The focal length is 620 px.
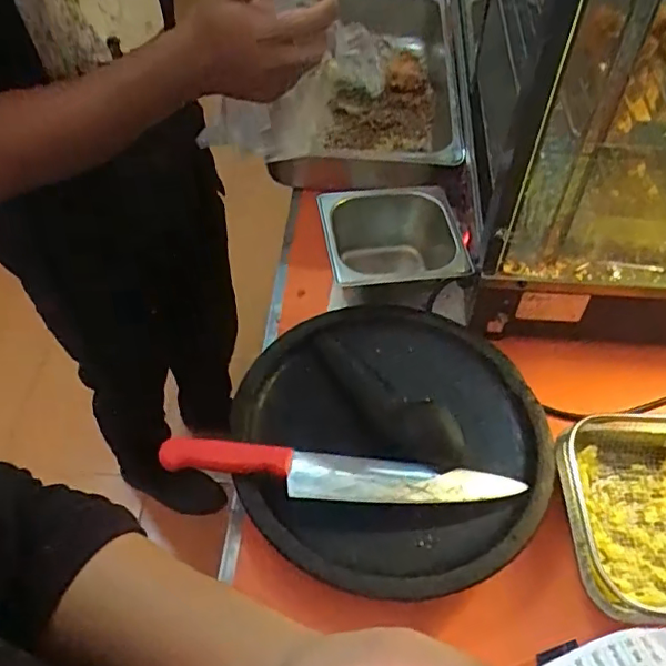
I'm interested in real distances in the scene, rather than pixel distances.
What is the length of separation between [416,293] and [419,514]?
28.7 centimetres

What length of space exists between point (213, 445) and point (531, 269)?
41.7 centimetres

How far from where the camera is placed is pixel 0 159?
0.63m

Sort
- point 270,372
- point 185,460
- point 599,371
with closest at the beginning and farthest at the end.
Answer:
point 185,460, point 270,372, point 599,371

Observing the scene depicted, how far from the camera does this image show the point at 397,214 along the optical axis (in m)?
0.89

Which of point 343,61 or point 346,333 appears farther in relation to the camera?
point 343,61

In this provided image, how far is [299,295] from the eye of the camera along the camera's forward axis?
876 mm

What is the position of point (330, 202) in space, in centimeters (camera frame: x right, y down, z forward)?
(-0.4, -18.2, 87.2)

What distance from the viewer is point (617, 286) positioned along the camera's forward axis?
760 millimetres

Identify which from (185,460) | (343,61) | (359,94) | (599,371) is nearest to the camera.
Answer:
(185,460)

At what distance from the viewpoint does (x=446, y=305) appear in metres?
0.88

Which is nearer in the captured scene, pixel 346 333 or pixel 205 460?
pixel 205 460

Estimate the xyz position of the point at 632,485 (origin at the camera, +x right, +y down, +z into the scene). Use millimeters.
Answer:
(342, 174, 714)

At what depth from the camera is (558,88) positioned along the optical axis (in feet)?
1.83

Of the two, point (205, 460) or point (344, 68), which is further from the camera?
point (344, 68)

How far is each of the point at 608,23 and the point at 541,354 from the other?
44.6 cm

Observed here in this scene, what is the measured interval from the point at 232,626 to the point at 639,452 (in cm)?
58.7

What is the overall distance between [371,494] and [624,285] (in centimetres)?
40.2

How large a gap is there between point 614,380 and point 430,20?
101.3 centimetres

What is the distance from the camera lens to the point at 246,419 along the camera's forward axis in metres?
0.71

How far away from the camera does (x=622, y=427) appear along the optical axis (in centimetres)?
71.3

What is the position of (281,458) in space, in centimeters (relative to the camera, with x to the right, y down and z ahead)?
(-5.2, 12.7, 63.0)

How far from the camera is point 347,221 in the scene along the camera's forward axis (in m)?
0.89
